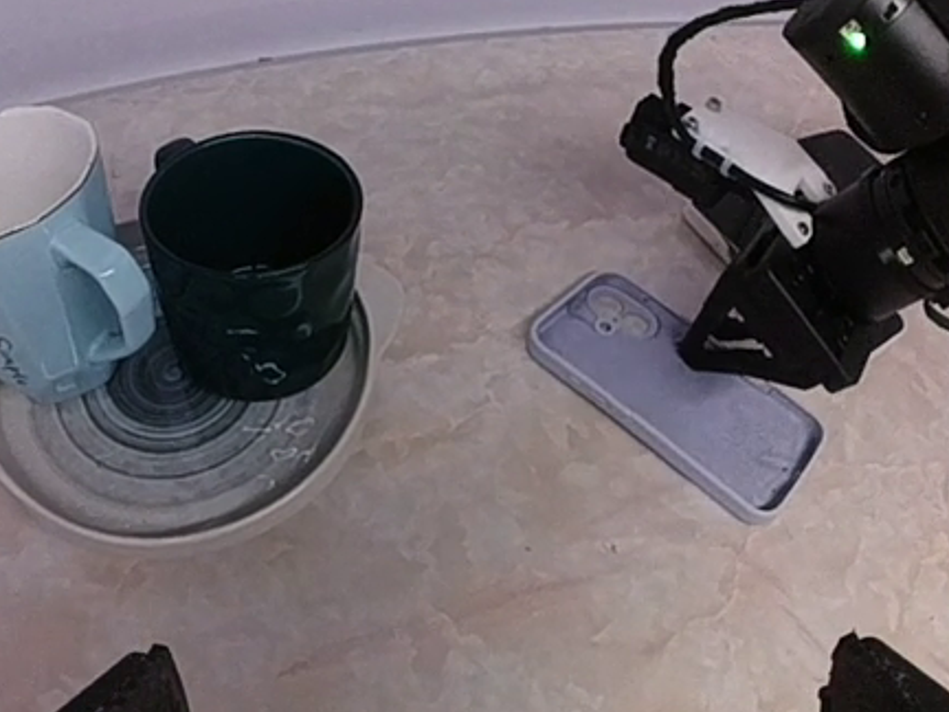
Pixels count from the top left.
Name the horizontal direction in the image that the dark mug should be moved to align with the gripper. Right.
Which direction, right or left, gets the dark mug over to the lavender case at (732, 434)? Right.
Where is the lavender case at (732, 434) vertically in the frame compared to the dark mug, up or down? Down.
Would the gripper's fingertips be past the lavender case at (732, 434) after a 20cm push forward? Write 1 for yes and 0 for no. 0
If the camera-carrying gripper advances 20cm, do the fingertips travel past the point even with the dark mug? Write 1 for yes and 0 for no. 0
